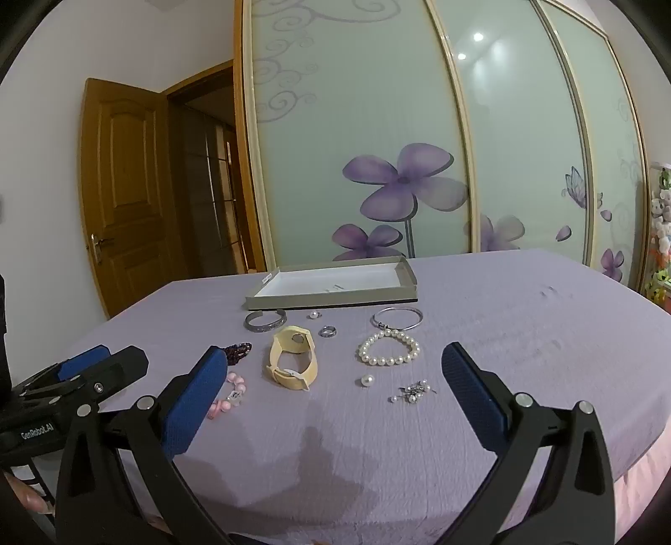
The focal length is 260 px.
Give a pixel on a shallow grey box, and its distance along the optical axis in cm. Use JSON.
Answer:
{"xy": [336, 298], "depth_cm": 41.2}

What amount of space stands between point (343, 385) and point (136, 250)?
1.610 metres

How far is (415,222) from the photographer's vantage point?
3.048 feet

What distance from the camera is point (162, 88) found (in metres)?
1.287

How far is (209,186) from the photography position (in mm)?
2339

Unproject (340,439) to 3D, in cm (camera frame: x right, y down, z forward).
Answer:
(0.5, 13.4, 17.6)

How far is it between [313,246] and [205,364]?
0.919 m

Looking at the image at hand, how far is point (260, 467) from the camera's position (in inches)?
5.95

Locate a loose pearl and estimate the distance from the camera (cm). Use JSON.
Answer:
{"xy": [367, 380], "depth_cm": 23.3}

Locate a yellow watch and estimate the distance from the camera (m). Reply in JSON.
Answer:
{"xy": [292, 356], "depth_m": 0.297}

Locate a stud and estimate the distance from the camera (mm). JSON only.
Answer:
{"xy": [313, 315], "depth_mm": 388}

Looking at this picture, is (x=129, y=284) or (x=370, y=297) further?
(x=129, y=284)

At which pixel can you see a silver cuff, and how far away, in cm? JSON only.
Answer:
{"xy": [265, 320], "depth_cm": 40.1}

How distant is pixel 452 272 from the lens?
507 millimetres

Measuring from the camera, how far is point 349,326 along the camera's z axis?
356 mm

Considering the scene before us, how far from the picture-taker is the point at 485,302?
1.175 feet

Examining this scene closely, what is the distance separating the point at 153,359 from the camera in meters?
0.298

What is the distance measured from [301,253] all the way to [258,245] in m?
0.174

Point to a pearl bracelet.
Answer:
(389, 347)

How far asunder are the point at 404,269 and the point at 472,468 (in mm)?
434

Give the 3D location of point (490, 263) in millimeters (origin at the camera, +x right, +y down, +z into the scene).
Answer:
(359, -19, 519)

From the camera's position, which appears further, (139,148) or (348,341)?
(139,148)

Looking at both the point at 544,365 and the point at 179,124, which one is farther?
the point at 179,124
